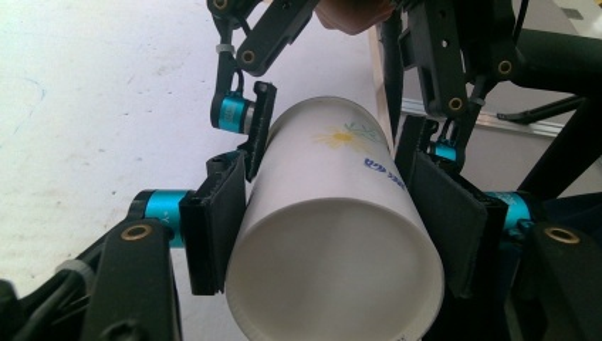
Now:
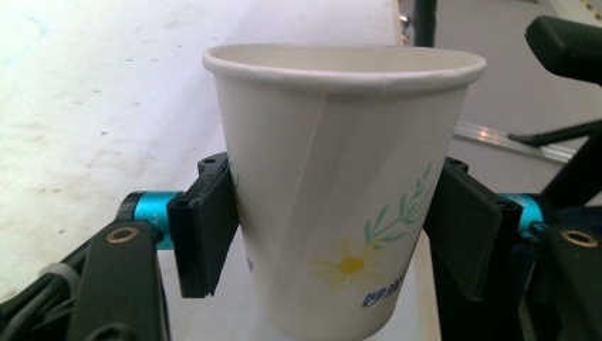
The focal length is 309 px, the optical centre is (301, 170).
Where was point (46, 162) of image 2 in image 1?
[67, 227]
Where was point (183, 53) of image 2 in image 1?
[175, 100]
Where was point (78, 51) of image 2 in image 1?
[79, 110]
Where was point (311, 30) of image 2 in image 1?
[292, 60]
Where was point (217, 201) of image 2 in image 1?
on the gripper
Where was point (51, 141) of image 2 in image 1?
[69, 206]
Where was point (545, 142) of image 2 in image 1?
[534, 119]
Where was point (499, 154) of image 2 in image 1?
[489, 135]
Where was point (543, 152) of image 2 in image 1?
[532, 129]
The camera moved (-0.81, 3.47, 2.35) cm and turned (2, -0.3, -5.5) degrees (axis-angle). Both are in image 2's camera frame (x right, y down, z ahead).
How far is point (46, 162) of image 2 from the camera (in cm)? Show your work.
Same point in image 1: (67, 227)
Lens distortion: small
Corrected for the turn = (67, 227) rotated by (-2, 0.3, 5.5) degrees = (63, 215)
Disparity in y = 215 − 162 = 53 px
Pixels from centre = 215 − 170 = 45 px
Depth = (focal length × move down − pixels from centre × move ahead) / disparity = (309 × 3.47 − 45 × 2.35) / 53 = (1072.23 − 105.75) / 53 = 966.48 / 53 = 18.2 cm
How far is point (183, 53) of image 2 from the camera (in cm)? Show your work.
Same point in image 1: (175, 100)
Lens distortion: small
Corrected for the turn = (175, 100) rotated by (-2, 0.3, 5.5) degrees = (185, 100)
Disparity in y = 100 − 53 = 47 px
Pixels from centre = 100 − 170 = -70 px
Depth = (focal length × move down − pixels from centre × move ahead) / disparity = (309 × 3.47 − (-70) × 2.35) / 47 = (1072.23 − (-164.5)) / 47 = 1236.73 / 47 = 26.3 cm
